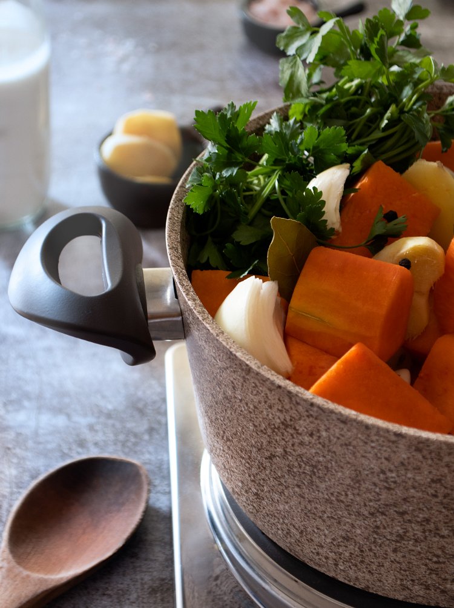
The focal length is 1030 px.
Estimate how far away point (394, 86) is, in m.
0.49
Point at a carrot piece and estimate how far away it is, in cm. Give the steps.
Location: (350, 303)
Edge pixels: (291, 299), (409, 307)
Size in the image = sqrt((409 - 291)^2 + (307 - 299)^2) = 118 px
Real size: about 4.8 cm
Distance = focal length * real size / size in the image = 1030 * 4.8 / 118 = 41.9 cm
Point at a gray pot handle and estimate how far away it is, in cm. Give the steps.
Location: (78, 309)
Edge pixels: (37, 229), (154, 356)
Size in the image = sqrt((154 - 37)^2 + (356 - 229)^2) = 173 px
Real size: about 7.2 cm
Distance = focal length * real size / size in the image = 1030 * 7.2 / 173 = 42.9 cm
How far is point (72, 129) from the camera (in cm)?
87.2
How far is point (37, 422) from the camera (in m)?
0.59
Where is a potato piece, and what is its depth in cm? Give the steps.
Location: (137, 156)
Edge pixels: (101, 148), (176, 165)
Size in the image = sqrt((176 - 101)^2 + (165 - 148)^2) = 77 px
Real size: about 5.5 cm
Distance = focal length * real size / size in the image = 1030 * 5.5 / 77 = 73.6 cm
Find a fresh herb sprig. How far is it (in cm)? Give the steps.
Location: (259, 188)
Edge pixels: (188, 230), (343, 135)
Size in the image = sqrt((343 - 188)^2 + (230 - 135)^2) = 182 px
Real size: about 8.2 cm
Distance = focal length * real size / size in the image = 1030 * 8.2 / 182 = 46.4 cm
